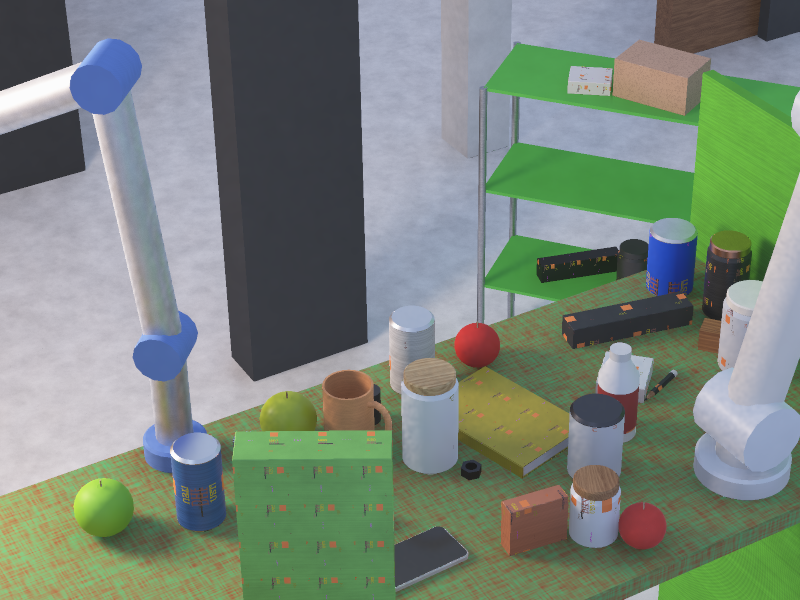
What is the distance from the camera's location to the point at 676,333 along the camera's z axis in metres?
2.848

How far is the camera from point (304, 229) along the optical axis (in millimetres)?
4160

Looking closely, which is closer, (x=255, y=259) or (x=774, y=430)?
(x=774, y=430)

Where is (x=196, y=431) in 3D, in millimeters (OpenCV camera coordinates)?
(-284, 184, 2603)

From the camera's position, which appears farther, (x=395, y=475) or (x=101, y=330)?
(x=101, y=330)

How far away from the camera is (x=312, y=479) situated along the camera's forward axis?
215.8cm

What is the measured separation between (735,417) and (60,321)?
7.926 ft

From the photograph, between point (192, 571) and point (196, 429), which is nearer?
point (192, 571)

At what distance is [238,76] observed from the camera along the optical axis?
12.708 feet

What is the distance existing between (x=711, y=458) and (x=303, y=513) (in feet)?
2.110

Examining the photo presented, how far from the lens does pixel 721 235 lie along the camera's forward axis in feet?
9.292

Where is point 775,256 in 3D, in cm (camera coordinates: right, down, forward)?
(48.5, -5.6, 240.4)

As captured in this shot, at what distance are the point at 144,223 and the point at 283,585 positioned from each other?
0.499 meters

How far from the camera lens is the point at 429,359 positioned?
8.338 ft

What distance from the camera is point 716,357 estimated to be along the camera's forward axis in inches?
109.99

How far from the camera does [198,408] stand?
4224mm

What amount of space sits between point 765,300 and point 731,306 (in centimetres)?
27.1
